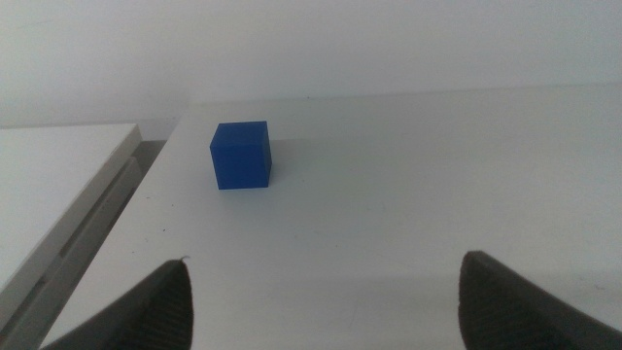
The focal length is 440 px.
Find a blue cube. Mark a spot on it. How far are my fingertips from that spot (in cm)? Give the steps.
Where the fingertips would meet: pixel (325, 290), depth ≈ 11.9 cm
Blue cube: pixel (241, 155), depth ≈ 41.0 cm
Forward = object depth − fingertip depth = 41.0 − 11.9 = 29.1 cm
Right of the fingertips ≈ -6.9 cm
Down from the fingertips ≈ -5.0 cm
Distance = √(forward² + right² + down²) = √(29.1² + (-6.9)² + (-5.0)²) = 30.3 cm
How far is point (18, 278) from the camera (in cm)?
34.6
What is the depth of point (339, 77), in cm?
60.0
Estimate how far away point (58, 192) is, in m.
0.447
